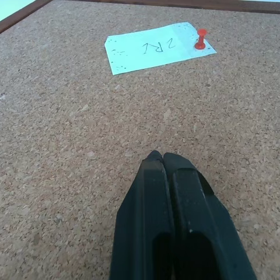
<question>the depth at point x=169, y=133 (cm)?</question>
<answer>11.8cm.</answer>
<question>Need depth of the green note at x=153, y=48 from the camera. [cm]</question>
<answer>17.4cm.</answer>
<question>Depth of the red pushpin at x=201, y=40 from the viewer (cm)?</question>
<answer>16.4cm.</answer>
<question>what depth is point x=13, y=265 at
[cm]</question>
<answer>8.6cm.</answer>
